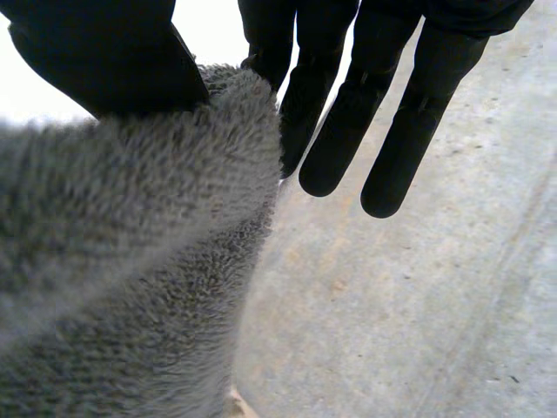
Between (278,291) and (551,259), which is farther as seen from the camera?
(278,291)

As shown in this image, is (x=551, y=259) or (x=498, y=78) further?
(x=498, y=78)

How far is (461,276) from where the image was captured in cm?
59.6

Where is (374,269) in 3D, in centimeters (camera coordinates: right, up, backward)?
(20.3, -13.0, -70.1)

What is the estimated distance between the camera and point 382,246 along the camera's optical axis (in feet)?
2.33

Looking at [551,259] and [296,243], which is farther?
[296,243]

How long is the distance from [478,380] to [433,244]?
0.23 metres

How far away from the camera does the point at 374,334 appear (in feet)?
2.08

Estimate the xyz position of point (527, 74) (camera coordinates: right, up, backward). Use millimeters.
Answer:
(526, 274, -708)

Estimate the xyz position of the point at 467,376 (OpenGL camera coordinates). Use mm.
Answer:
(297, -263, -524)

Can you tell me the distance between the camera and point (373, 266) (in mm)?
704

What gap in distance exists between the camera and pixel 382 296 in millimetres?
661

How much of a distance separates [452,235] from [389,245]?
119mm

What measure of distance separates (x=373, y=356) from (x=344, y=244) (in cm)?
24.5

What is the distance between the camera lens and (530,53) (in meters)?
0.73

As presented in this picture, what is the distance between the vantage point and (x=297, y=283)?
2.598 ft

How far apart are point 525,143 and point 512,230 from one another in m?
0.18

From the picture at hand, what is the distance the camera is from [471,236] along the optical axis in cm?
61.7

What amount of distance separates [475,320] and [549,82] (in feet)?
1.64

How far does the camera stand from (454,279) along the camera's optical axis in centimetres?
60.0

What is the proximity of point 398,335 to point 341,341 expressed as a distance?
0.364ft
